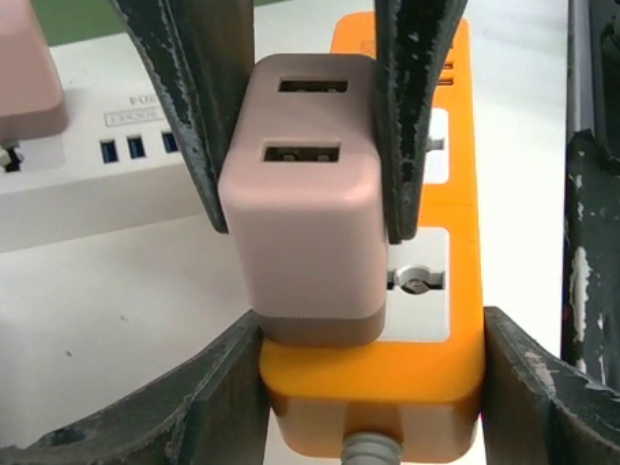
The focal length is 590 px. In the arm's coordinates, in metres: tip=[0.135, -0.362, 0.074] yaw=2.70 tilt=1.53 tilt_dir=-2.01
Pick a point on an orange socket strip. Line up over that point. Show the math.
Orange socket strip: pixel (393, 387)
Going straight down, the gripper lands at: (376, 319)
Gap right in the image ≈ 0.002 m
Gap up in the image ≈ -0.027 m
Image right, in the arm's axes = (cos(yaw), sin(yaw)) = (cos(2.70), sin(2.70)) = (-0.904, 0.427)
Image up, in the arm's axes = (-sin(yaw), cos(yaw)) = (-0.427, -0.904)
Move = gap right * image right + gap up * image up = 0.002 * (-0.904, 0.427) + (-0.027) * (-0.427, -0.904) = (0.010, 0.025) m
New position = tip + move = (0.135, -0.362) + (0.010, 0.025) = (0.145, -0.337) m
Length of the move = sqrt(0.010^2 + 0.025^2) = 0.027 m
Lined up to begin with (within 0.02 m)? 0.027 >= 0.02, so no
